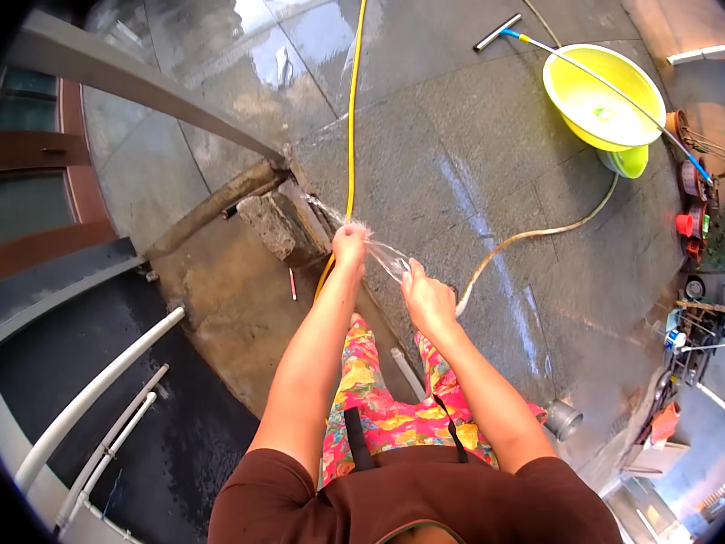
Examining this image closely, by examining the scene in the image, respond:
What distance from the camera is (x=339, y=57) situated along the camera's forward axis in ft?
2.90

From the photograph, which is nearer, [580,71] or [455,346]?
[455,346]

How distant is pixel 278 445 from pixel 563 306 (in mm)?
1570

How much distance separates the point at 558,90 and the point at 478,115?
45.6 cm

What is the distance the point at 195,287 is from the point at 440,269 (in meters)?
1.09

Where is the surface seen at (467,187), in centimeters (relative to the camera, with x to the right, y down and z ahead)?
(43.5, -34.8, 105.7)

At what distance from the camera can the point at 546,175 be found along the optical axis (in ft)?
3.49

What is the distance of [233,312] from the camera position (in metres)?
1.15

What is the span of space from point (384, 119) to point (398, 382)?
47.14 inches

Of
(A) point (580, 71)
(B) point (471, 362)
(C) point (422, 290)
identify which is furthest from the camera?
(A) point (580, 71)

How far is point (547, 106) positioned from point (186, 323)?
2.06 meters

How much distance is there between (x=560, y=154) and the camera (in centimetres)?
103.8

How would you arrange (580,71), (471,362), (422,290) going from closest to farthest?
(471,362), (422,290), (580,71)

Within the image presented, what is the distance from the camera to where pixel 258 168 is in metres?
0.98

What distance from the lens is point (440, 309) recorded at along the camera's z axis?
1.369 feet

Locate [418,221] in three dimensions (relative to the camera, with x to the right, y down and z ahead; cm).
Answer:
(22.2, -19.9, 108.7)

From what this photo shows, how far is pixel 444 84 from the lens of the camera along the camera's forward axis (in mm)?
937

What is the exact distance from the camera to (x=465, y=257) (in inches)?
44.81

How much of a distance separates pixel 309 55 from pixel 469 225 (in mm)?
1000

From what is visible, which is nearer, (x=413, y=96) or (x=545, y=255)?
(x=413, y=96)

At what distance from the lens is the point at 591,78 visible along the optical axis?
0.75 m

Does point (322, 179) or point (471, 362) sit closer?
point (471, 362)

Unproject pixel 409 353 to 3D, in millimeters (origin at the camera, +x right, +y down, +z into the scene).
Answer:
(209, 369, 1207)
